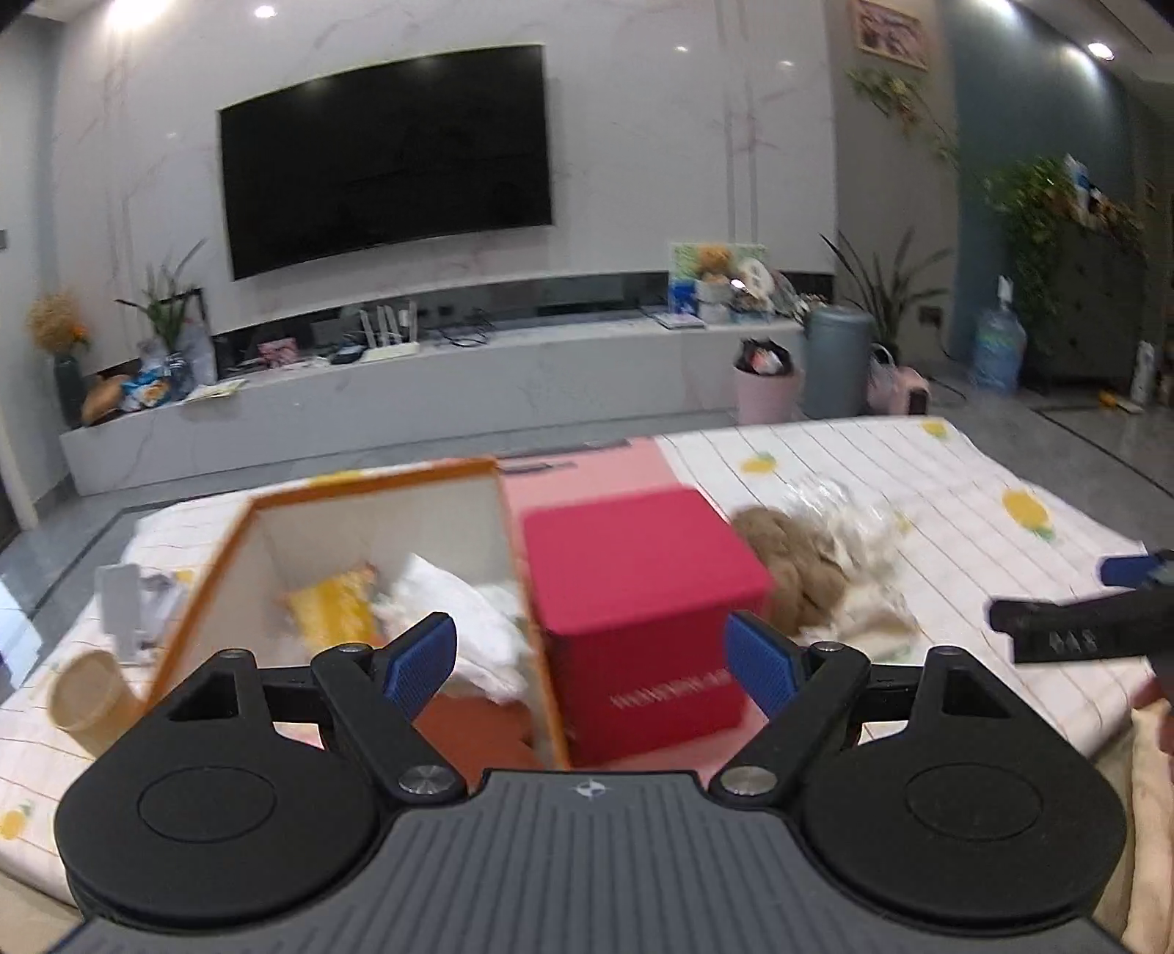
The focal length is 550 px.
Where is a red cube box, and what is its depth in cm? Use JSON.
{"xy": [637, 581], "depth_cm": 26.7}
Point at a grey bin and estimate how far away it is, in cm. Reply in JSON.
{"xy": [841, 336], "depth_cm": 165.4}
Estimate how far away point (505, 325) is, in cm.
193.4
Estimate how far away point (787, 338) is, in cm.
183.4
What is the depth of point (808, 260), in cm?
199.0
